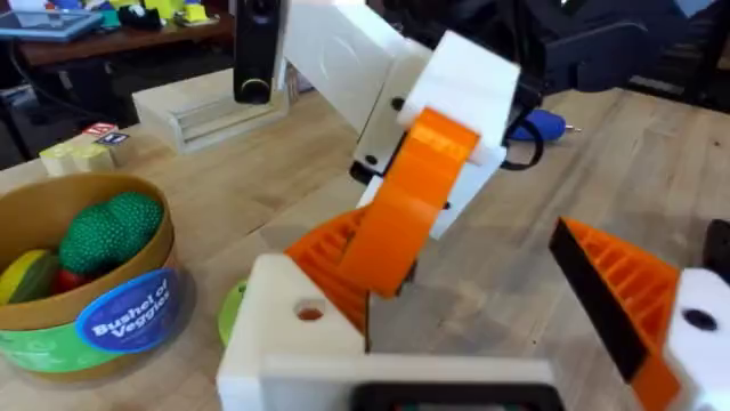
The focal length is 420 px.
the point at x=31, y=80 depth value - 131.7 centimeters
the point at x=208, y=300 distance from lens - 36.2 centimeters
3D dist the point at x=31, y=80 to the point at x=345, y=155 - 131.3 centimeters
greater camera distance (the point at x=195, y=90, the point at x=626, y=49) - the point at x=195, y=90
